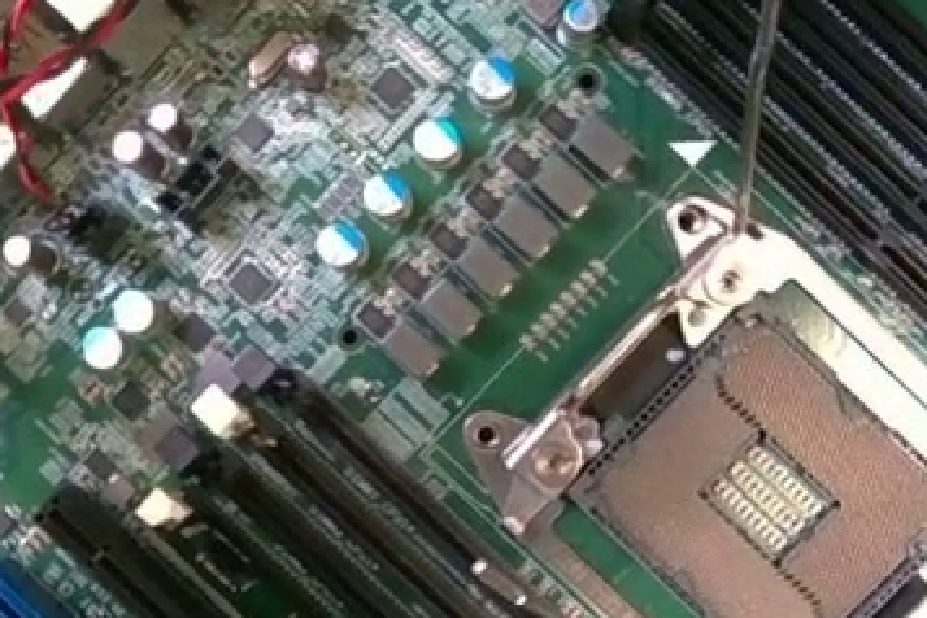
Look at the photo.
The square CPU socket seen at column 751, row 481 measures 2.3 inches across.
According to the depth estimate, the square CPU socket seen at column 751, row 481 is 7.7 inches from the camera.
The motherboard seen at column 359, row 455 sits 7.7 inches from the camera.
